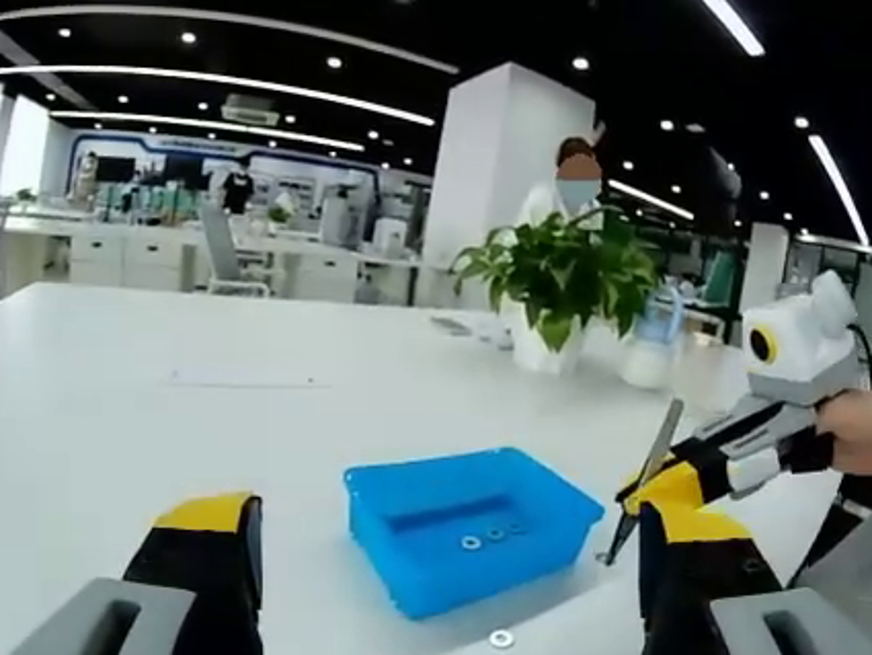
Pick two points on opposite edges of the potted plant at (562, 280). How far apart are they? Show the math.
Real size ≈ 31.0 cm
Edge pixels: (504, 315), (637, 237)
Size in pixels = √((637 − 504)² + (315 − 237)²) = 154 px
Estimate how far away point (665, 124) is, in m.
3.66
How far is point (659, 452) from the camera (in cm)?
23.9
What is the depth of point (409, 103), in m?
4.85
